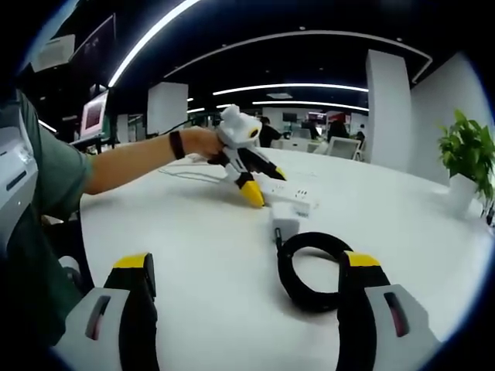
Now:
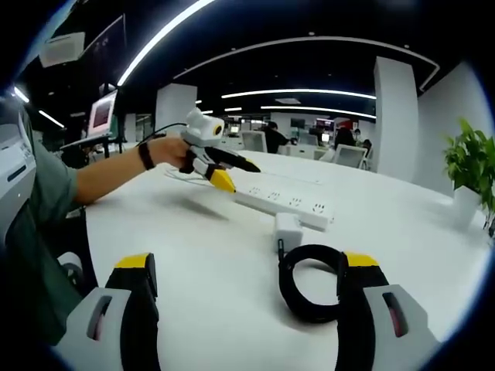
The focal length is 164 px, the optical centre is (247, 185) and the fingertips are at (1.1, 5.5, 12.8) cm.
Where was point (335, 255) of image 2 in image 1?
[335, 243]
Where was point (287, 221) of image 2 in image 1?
[282, 210]
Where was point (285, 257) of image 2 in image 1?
[283, 246]
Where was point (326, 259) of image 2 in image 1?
[327, 247]
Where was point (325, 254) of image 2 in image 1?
[325, 243]
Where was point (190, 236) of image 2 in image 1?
[191, 229]
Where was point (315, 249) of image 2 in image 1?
[314, 237]
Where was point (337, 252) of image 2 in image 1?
[337, 241]
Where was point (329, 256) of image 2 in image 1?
[329, 245]
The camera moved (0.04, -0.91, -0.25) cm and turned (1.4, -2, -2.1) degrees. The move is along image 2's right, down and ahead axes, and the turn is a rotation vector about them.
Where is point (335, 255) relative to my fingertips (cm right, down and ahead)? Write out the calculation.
Match in image 1: (335, 243)
Lens distortion: too large to triangulate
Estimated depth: about 16.3 cm
Right of the camera: about 10.6 cm
Down from the camera: about 8.4 cm
Offset = (right, down, depth) - fingertips = (10.6, 8.4, 16.3) - (1.1, 5.5, 12.8) = (9.5, 2.9, 3.5) cm
Between the fingers? no
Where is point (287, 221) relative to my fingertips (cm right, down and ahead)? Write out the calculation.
Match in image 1: (282, 210)
Lens distortion: small
Corrected for the turn = (282, 210) rotated by (-1.4, 2, 2.1) degrees = (287, 216)
Shift in y = 216 - 221 = -5 px, too small to triangulate
Estimated depth: about 20.3 cm
Right of the camera: about 5.1 cm
Down from the camera: about 4.6 cm
Offset = (right, down, depth) - fingertips = (5.1, 4.6, 20.3) - (1.1, 5.5, 12.8) = (4.0, -0.9, 7.5) cm
Between the fingers? no
